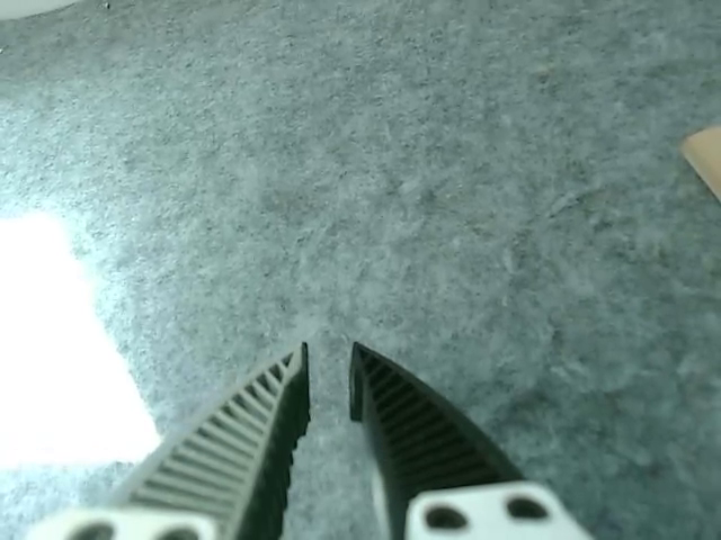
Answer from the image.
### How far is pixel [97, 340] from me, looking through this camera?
8.1in

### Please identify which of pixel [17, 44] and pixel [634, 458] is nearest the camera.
Pixel [634, 458]

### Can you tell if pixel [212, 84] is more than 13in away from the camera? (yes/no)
No

